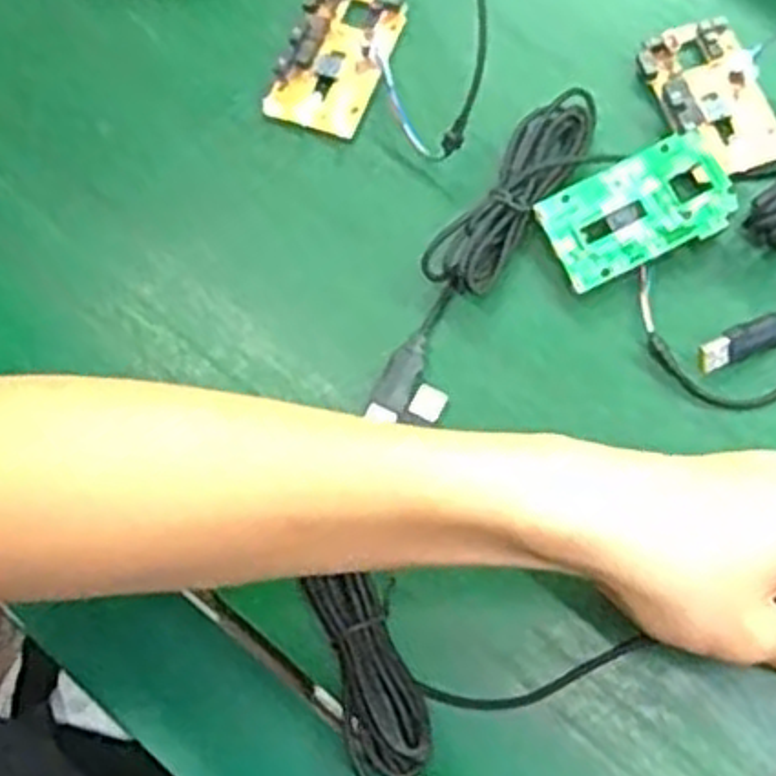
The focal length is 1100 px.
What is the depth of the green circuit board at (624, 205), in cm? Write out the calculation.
Edges: (554, 257), (725, 172)
Actual size ≈ 8.1 cm
Apparent size = √((725 - 554)² + (257 - 172)²) = 191 px
Distance = focal length × actual size / apparent size = 1100 × 8.1 / 191 = 46.6 cm
